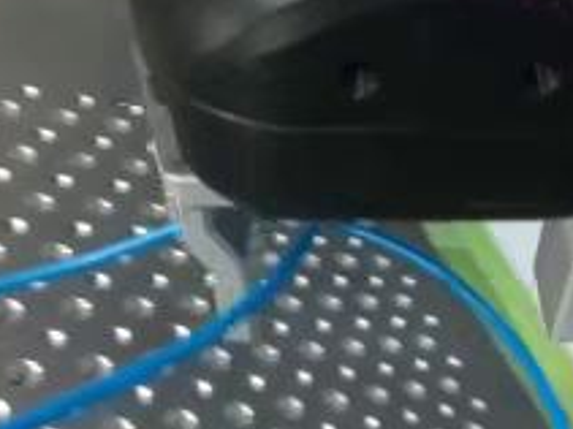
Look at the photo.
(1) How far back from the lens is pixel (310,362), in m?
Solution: That's 0.278 metres.
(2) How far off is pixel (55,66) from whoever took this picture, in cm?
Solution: I'd estimate 31.3 centimetres.
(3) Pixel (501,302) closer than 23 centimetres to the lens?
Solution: Nope
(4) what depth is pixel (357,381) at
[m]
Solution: About 0.284 metres from the camera.
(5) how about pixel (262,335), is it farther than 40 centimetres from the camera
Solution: Nope
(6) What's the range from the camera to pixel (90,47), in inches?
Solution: Depth: 13.1 inches.
